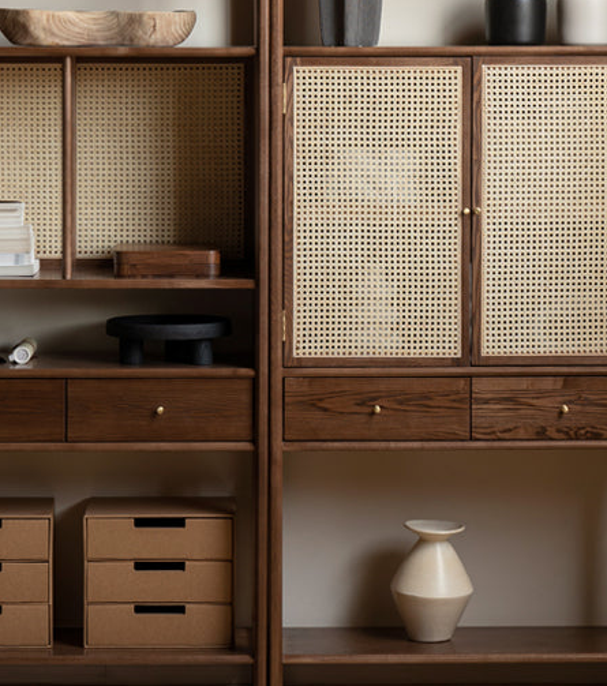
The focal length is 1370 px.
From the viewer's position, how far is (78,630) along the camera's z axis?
3548 mm

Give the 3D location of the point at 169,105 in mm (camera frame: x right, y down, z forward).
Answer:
(-345, -613, 3499)

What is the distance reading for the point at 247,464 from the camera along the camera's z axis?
3608 mm

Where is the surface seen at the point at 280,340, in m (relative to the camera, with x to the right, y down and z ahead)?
(-0.06, -0.01, 3.24)

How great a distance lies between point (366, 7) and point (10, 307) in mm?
1198

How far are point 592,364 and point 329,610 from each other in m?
0.97

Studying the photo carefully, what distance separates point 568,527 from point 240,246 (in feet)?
3.78

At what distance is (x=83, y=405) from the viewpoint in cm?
325

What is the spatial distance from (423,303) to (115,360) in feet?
2.60

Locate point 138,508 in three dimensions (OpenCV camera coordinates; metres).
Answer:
(-0.41, 0.41, 3.44)

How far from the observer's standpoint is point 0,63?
3438 millimetres

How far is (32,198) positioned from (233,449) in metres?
0.86

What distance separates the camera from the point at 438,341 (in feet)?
10.7

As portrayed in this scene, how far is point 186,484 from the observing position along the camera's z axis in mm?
3600

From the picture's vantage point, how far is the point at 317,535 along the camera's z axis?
365cm

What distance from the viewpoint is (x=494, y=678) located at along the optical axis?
3.66 metres

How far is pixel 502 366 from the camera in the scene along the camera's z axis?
3277 millimetres

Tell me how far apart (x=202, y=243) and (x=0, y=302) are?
550mm
